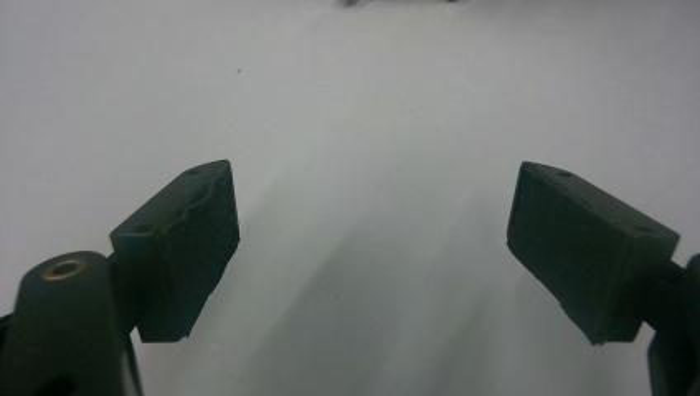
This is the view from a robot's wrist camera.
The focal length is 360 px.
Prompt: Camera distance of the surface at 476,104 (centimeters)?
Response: 15.4 centimeters

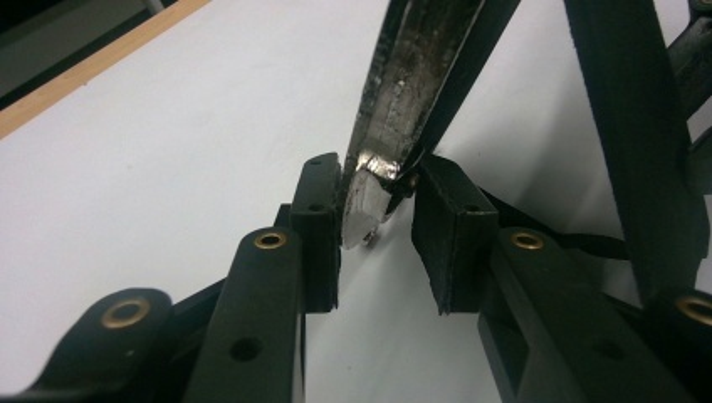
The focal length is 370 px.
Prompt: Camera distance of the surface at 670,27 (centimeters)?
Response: 22.8 centimeters

